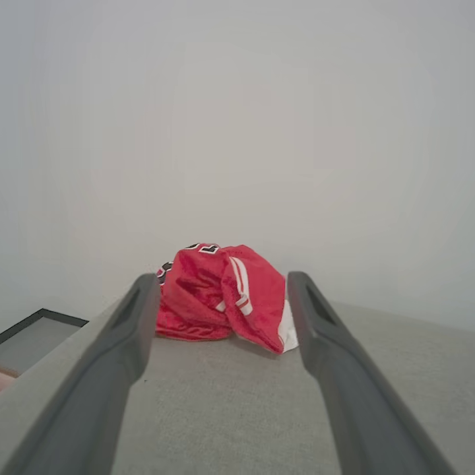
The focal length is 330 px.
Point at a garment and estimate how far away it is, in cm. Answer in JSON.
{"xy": [221, 282], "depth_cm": 37.1}
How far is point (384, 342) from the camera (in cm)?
39.1
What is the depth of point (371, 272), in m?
0.680
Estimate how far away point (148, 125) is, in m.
0.703
